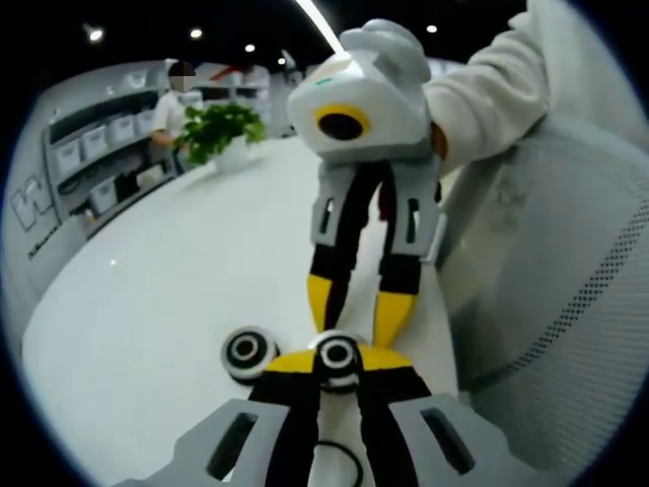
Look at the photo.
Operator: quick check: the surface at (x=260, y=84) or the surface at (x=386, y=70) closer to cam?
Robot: the surface at (x=386, y=70)
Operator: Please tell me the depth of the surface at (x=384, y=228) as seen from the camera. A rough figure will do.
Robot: roughly 11in
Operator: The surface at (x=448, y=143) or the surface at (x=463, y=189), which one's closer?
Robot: the surface at (x=448, y=143)
